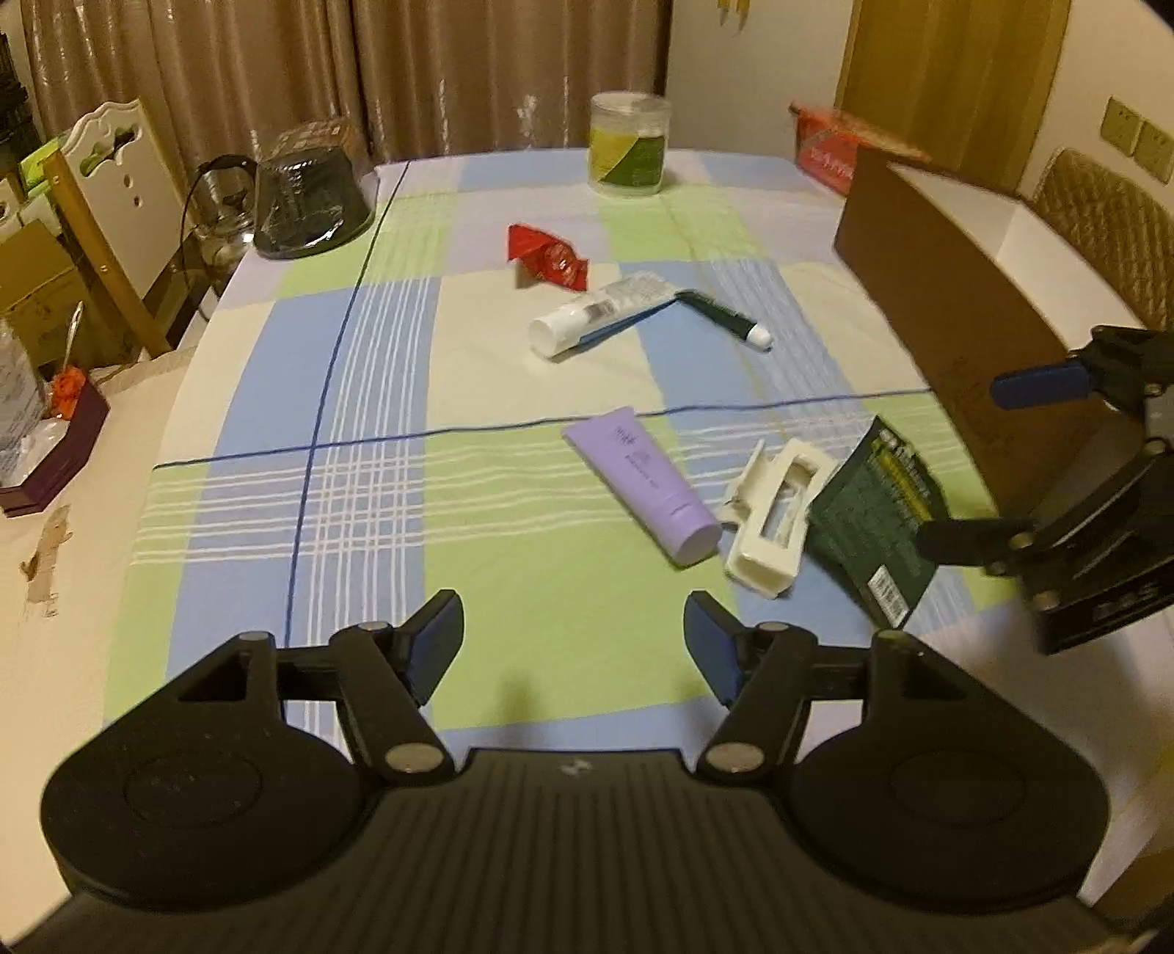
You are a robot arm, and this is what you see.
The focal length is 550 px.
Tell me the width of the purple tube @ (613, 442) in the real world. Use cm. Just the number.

3

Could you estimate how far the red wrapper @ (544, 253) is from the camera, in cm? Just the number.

39

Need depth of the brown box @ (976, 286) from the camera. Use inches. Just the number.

11

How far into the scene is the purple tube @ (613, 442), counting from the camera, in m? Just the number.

0.30

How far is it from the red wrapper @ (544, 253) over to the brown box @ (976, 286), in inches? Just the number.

12

